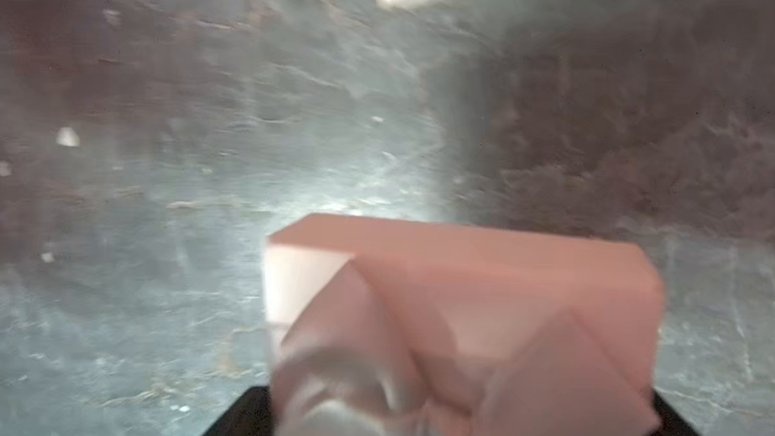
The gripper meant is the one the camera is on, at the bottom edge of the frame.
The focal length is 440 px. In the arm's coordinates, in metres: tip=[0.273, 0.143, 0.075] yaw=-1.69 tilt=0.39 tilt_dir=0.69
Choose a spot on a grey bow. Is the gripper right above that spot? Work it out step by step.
Grey bow: pixel (542, 431)
Spot straight below the gripper: (443, 416)
Offset right in the image ≈ 0.021 m
Offset up in the image ≈ 0.014 m, after correcting for the viewing angle (in raw pixels, the point is below the landing spot)
Image right, in the arm's axes = (cos(yaw), sin(yaw)) = (cos(-1.69), sin(-1.69)) = (-0.119, -0.993)
Image up, in the arm's axes = (-sin(yaw), cos(yaw)) = (0.993, -0.119)
Move = offset right * image right + offset up * image up = 0.021 * (-0.119, -0.993) + 0.014 * (0.993, -0.119) = (0.011, -0.023) m
Goal = tip + move = (0.273, 0.143) + (0.011, -0.023) = (0.284, 0.120) m
Distance to move = sqrt(0.011^2 + (-0.023)^2) = 0.025 m
Lined up (within 0.02 m)? 0.025 >= 0.02, so no
